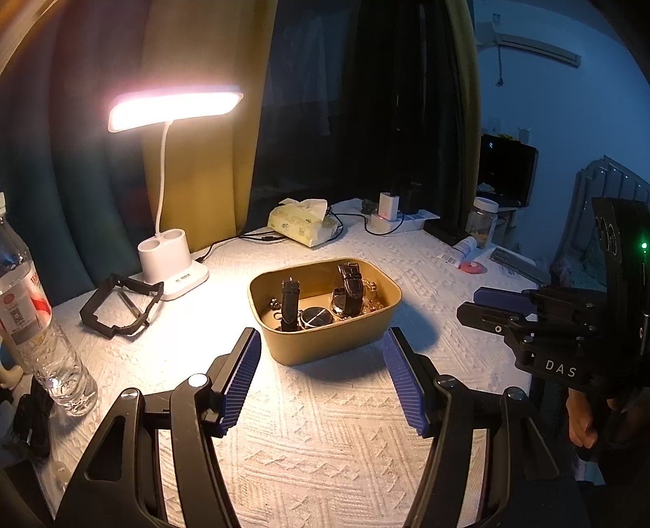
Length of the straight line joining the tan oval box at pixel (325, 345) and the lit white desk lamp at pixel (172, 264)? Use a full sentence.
As the crow flies, the tan oval box at pixel (325, 345) to the lit white desk lamp at pixel (172, 264) is 280 mm.
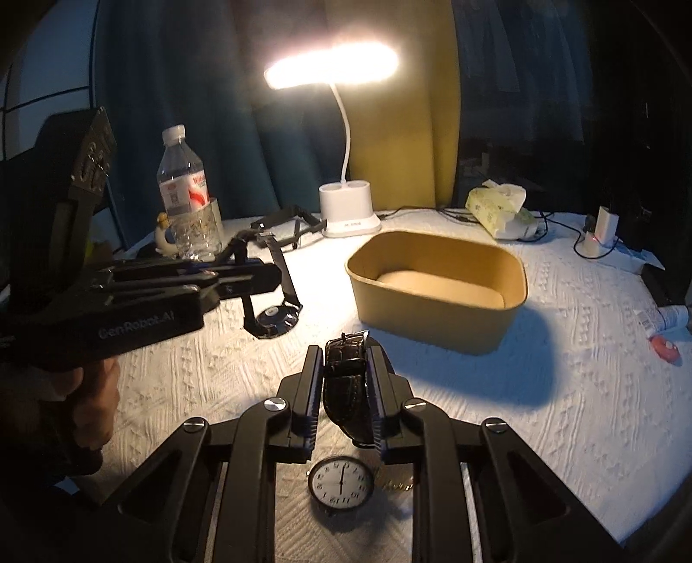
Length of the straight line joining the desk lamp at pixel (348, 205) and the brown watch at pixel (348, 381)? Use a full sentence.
As the crow flies, the desk lamp at pixel (348, 205) to the brown watch at pixel (348, 381) is 381 mm.
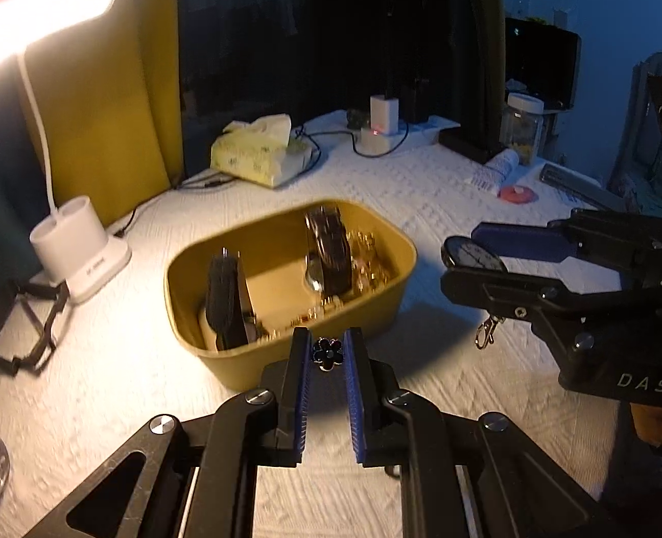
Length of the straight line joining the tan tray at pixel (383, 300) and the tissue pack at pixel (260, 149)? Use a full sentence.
As the crow flies, the tan tray at pixel (383, 300) to the tissue pack at pixel (260, 149) is 271 mm.
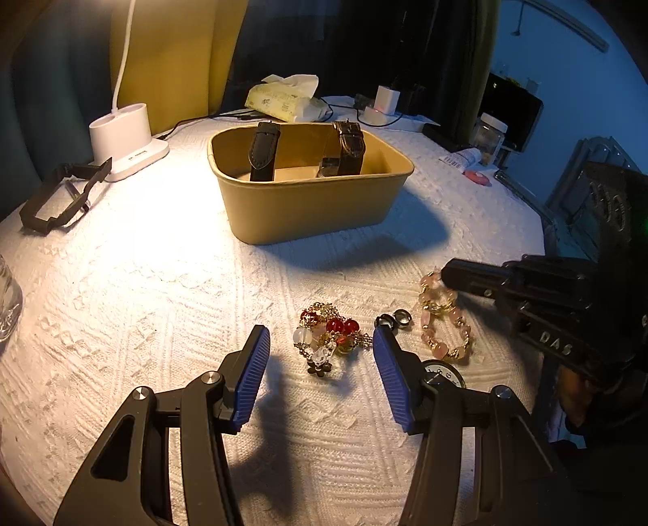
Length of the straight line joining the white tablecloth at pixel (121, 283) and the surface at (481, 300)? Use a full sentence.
As the crow flies, the white tablecloth at pixel (121, 283) to the surface at (481, 300) is 279 mm.
